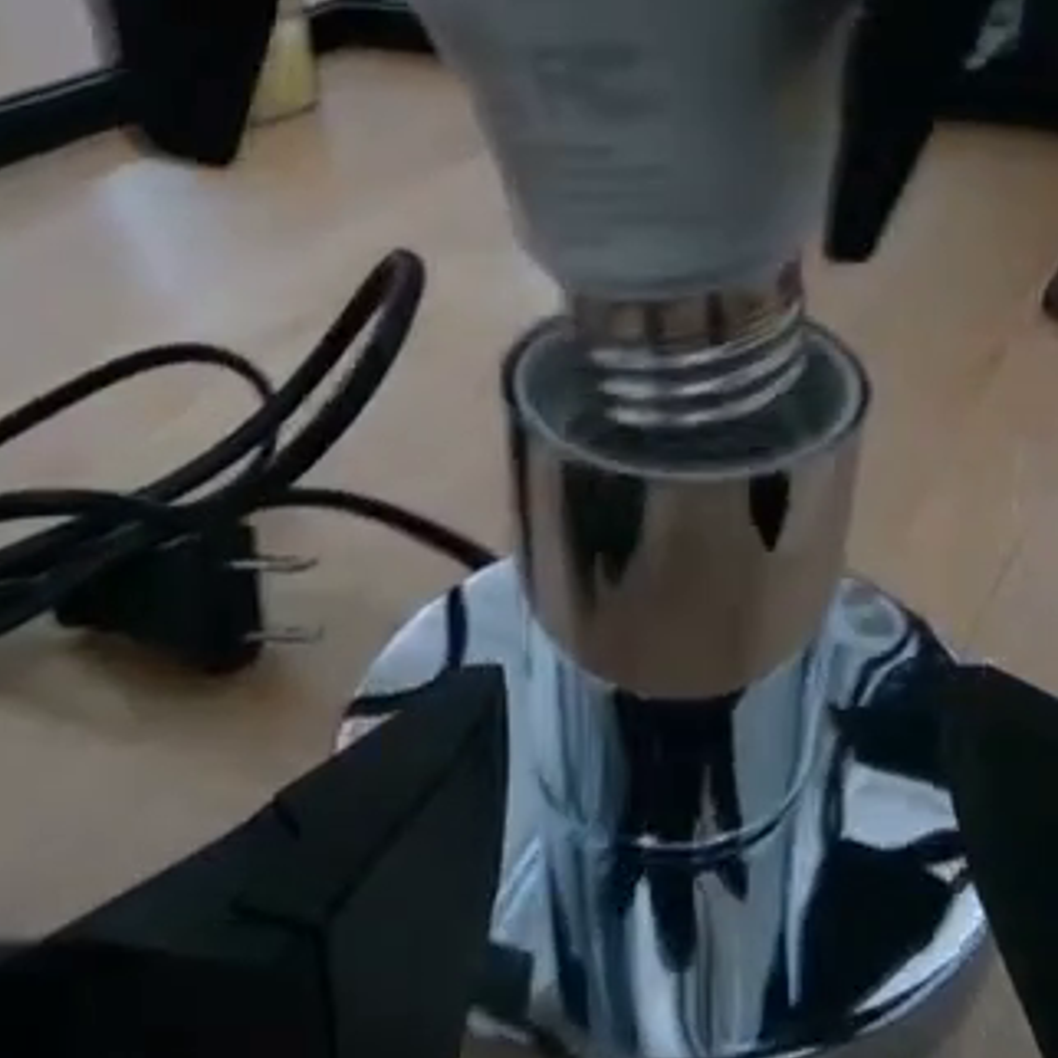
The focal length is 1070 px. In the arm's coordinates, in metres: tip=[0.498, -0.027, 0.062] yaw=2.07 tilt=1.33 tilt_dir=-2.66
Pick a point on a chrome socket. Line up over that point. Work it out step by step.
Chrome socket: at (681, 543)
Spot straight below the gripper: (691, 985)
Offset right in the image ≈ -0.005 m
Offset up in the image ≈ 0.007 m
Image right, in the arm's axes = (cos(yaw), sin(yaw)) = (cos(2.07), sin(2.07)) = (-0.479, 0.878)
Image up, in the arm's axes = (-sin(yaw), cos(yaw)) = (-0.878, -0.479)
Move = offset right × image right + offset up × image up = -0.005 × (-0.479, 0.878) + 0.007 × (-0.878, -0.479) = (-0.004, -0.008) m
Goal = tip + move = (0.498, -0.027) + (-0.004, -0.008) = (0.494, -0.035) m
Length of the move = √((-0.004)² + (-0.008)²) = 0.009 m
Lined up before the move (within 0.02 m)? 0.009 < 0.02, so yes
